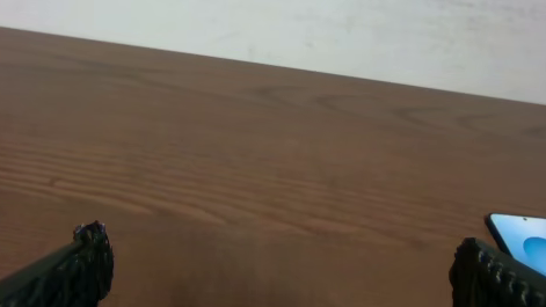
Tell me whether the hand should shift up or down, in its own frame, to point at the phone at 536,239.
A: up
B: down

B

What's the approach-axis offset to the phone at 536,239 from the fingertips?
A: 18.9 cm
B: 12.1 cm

A

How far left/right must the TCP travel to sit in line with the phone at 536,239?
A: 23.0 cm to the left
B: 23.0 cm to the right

B

